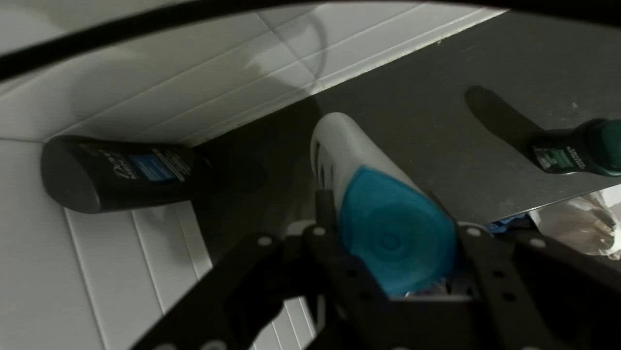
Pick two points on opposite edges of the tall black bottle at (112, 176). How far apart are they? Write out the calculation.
Actual size ≈ 19.0 cm
Edge pixels: (40, 170), (212, 185)
Apparent size = √((212 − 40)² + (185 − 170)²) = 173 px
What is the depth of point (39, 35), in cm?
18.7
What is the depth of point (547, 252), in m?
0.113
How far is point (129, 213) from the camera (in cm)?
38.3
